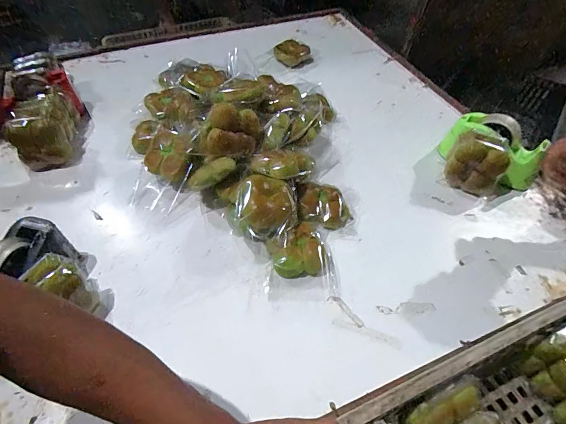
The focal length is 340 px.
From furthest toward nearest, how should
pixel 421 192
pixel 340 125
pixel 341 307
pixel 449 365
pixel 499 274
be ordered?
pixel 340 125
pixel 421 192
pixel 499 274
pixel 341 307
pixel 449 365

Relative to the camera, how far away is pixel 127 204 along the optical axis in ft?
2.226

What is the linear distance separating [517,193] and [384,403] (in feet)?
2.048

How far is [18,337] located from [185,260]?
35.4 cm

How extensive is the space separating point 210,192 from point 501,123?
0.646 metres

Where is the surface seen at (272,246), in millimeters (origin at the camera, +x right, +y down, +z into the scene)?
(-19, 62, 614)

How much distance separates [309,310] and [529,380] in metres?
0.333

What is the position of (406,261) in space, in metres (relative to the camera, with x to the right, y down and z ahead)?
(0.228, 0.092, 0.651)

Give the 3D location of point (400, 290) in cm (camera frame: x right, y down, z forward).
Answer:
(20.4, 13.7, 60.9)

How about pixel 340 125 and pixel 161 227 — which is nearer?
pixel 161 227

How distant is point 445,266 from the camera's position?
2.130 feet

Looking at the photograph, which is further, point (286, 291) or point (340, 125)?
point (340, 125)

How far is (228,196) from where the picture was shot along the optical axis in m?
0.666

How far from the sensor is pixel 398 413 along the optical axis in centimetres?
41.1

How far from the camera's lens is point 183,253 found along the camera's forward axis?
0.625 m

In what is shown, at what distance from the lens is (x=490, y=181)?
0.760 metres

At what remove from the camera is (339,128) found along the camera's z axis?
876mm

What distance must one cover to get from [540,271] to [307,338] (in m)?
0.462

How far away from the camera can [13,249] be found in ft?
1.608

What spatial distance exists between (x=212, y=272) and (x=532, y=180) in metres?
0.712

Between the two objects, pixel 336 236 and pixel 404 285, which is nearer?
pixel 404 285

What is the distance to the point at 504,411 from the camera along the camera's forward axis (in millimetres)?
509

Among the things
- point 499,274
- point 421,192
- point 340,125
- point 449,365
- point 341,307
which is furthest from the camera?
point 340,125
